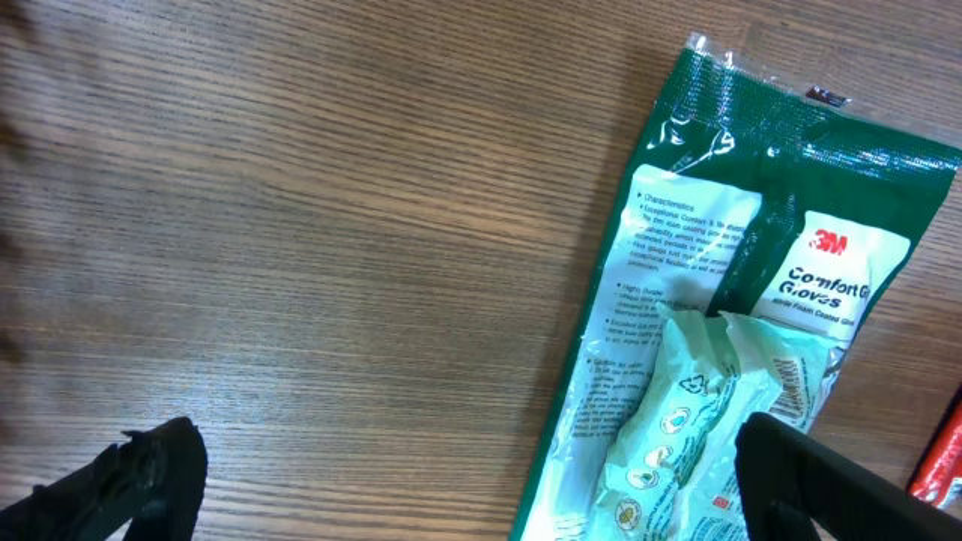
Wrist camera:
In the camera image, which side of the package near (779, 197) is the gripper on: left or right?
left
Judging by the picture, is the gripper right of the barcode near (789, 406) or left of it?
left
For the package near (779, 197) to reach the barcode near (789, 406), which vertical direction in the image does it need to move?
down
